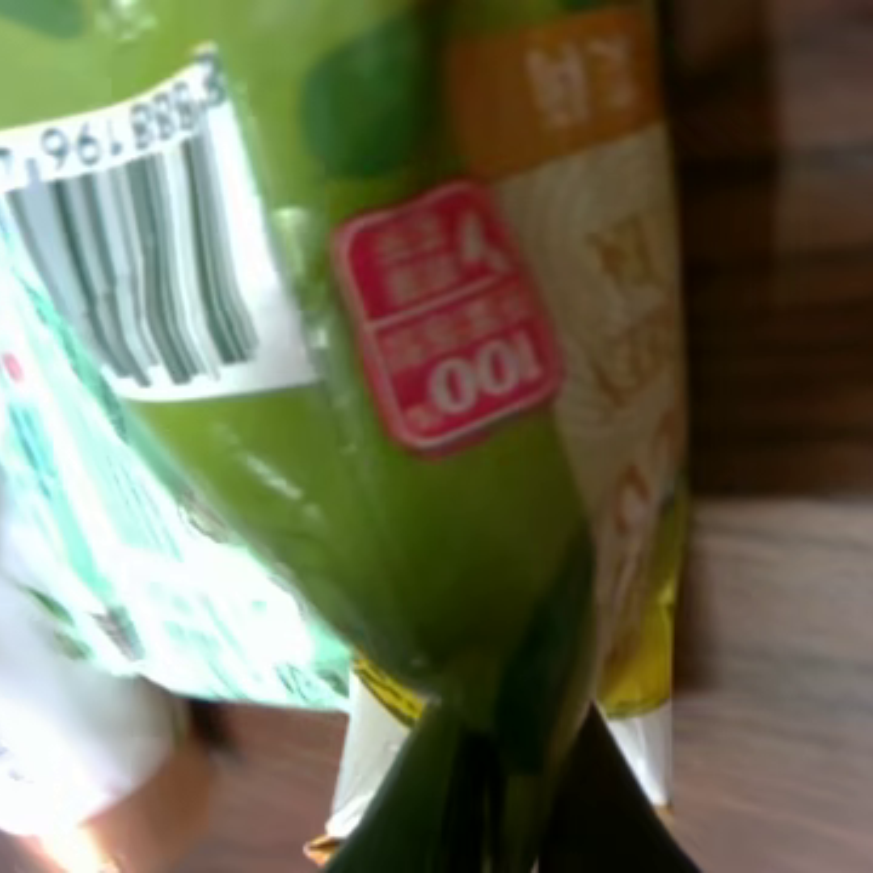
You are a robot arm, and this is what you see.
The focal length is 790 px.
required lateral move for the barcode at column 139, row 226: left
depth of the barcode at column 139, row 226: 6.7cm
